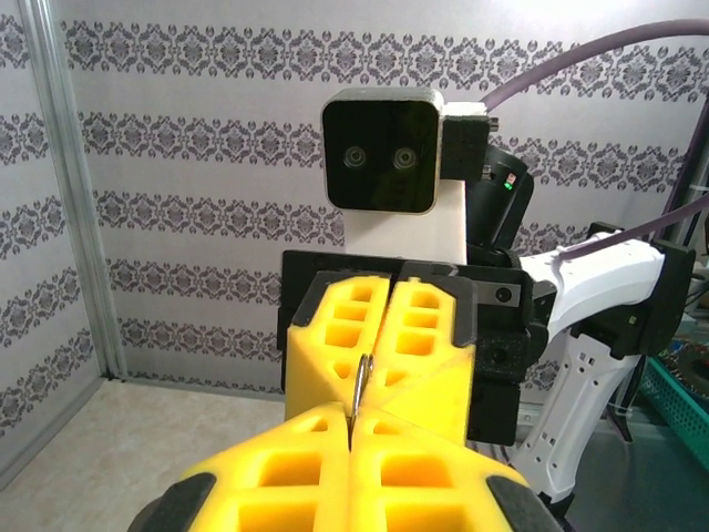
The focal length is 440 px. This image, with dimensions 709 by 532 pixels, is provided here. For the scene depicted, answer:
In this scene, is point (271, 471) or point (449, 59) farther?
point (449, 59)

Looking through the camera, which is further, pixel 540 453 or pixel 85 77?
pixel 85 77

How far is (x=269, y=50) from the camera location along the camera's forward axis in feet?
2.160

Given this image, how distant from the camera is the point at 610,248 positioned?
392 mm

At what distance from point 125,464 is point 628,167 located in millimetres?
923

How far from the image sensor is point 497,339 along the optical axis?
16.9 centimetres

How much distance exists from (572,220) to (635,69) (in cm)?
23.1

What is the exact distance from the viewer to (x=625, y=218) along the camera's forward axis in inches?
27.70

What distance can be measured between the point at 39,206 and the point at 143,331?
31.3 cm

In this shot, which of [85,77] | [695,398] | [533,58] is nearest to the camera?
[533,58]

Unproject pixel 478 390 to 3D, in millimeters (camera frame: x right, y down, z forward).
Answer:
(50, 47, 167)

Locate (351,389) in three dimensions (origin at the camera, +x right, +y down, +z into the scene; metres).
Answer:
(0.001, 0.028, 0.101)

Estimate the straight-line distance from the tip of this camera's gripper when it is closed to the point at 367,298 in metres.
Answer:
0.057

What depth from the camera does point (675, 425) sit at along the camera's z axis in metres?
0.782

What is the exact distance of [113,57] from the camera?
0.687m

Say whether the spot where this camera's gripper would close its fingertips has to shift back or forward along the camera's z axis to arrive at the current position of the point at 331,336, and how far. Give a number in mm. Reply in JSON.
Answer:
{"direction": "forward", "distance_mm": 31}

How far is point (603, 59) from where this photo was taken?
2.021 ft

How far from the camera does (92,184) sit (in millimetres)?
782

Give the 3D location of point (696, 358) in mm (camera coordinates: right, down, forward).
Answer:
(676, 172, 834)

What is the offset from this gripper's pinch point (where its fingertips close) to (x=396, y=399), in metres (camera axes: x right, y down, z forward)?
(0.010, -0.005, 0.005)

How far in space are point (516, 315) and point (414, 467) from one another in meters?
0.114

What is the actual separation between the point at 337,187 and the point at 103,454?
29.51 inches

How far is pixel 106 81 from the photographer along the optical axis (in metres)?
0.704

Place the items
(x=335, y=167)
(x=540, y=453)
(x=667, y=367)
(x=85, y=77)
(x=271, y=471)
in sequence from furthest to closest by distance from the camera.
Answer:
1. (x=667, y=367)
2. (x=85, y=77)
3. (x=540, y=453)
4. (x=335, y=167)
5. (x=271, y=471)

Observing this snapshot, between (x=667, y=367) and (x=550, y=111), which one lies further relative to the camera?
(x=667, y=367)

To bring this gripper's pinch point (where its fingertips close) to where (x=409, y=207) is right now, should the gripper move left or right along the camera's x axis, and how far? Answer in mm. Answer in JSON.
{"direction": "right", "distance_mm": 23}

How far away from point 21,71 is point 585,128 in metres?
0.863
